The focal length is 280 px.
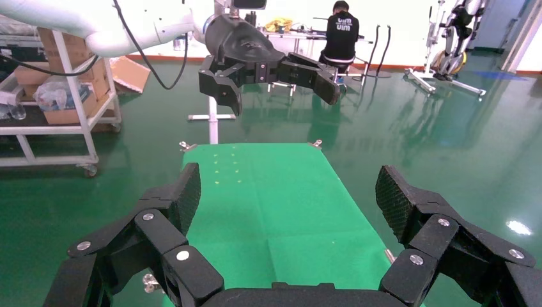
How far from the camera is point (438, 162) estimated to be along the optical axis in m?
2.530

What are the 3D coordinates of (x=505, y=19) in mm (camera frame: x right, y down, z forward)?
(4250, -2501, 5041)

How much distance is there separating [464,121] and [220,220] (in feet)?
11.472

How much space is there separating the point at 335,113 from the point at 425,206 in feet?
11.030

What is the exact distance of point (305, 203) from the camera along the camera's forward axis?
0.927 m

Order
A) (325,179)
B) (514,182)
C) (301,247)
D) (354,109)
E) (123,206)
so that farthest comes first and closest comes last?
(354,109)
(514,182)
(123,206)
(325,179)
(301,247)

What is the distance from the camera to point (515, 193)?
2.210 metres

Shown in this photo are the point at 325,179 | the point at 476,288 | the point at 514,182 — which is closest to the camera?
the point at 476,288

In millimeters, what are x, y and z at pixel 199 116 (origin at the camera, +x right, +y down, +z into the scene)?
(-744, -412, 2837)

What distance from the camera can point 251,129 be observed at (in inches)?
116.29

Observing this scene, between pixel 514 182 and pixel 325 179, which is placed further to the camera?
pixel 514 182

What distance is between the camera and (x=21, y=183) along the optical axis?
1846 millimetres

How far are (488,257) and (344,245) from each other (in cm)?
73.5

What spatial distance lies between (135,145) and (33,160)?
2.174ft

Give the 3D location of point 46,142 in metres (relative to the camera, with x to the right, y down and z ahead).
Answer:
(-1.761, -0.106, 2.145)

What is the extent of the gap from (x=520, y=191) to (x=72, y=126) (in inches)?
131.71

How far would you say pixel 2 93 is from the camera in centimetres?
169.1

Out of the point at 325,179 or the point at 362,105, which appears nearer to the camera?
the point at 325,179

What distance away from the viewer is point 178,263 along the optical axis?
8.0cm

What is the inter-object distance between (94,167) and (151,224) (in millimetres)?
2190

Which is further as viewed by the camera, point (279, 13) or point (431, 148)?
point (279, 13)

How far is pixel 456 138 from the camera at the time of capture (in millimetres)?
2934

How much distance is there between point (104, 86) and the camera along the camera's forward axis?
2.145m
